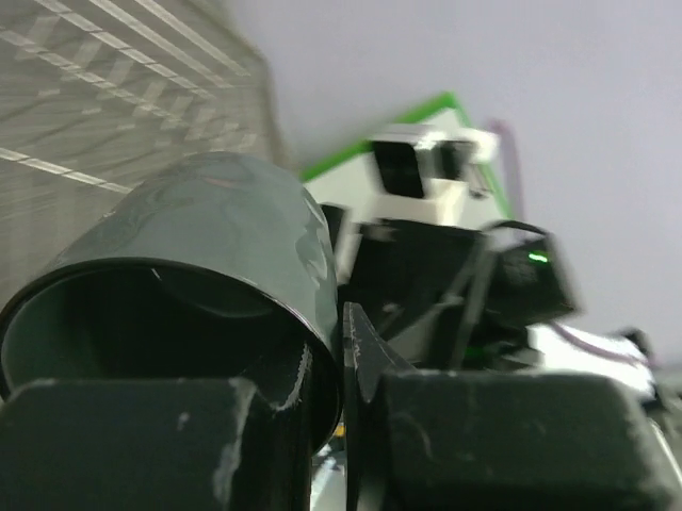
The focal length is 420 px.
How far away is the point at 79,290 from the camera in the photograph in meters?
0.133

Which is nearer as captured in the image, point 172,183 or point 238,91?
point 172,183

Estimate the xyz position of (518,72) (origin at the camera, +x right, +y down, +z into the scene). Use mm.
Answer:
(269, -282, 632)

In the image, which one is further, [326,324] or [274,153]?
[274,153]

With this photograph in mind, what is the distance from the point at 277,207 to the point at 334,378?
59 millimetres

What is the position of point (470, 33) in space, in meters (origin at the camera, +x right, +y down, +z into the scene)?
(0.197, -0.345, 0.637)

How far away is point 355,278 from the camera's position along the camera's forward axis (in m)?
0.269

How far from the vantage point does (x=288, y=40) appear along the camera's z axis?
74.1 cm

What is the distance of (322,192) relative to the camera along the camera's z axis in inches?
29.08

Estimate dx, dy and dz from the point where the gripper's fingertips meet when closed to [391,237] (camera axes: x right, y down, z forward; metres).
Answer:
(0.034, -0.031, 0.111)

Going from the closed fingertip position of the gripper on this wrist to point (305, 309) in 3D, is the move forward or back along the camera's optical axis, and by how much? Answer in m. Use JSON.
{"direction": "back", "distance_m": 0.044}

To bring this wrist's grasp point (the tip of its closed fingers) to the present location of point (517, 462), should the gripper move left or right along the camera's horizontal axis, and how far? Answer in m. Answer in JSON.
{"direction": "right", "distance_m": 0.016}

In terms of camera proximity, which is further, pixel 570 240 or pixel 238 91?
pixel 570 240

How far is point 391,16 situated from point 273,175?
2.075 ft

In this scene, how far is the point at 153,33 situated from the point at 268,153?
0.221 meters

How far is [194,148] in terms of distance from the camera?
20.35 inches

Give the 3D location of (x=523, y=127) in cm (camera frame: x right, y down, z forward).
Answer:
(28.5, -20.5, 65.3)

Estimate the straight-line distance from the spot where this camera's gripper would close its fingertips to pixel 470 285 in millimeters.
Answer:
102

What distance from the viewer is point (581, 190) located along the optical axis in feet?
2.139

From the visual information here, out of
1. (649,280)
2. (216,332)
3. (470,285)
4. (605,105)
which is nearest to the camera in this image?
(216,332)

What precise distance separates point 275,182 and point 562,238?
65.8 centimetres

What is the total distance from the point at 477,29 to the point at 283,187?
0.621 meters

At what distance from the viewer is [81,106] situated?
0.398 m

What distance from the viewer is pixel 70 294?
0.424 feet

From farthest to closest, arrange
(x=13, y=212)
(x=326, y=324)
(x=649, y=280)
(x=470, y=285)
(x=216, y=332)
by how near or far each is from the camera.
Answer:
(x=649, y=280)
(x=13, y=212)
(x=470, y=285)
(x=216, y=332)
(x=326, y=324)

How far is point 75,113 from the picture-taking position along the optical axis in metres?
0.391

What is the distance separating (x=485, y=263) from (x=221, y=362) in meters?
0.149
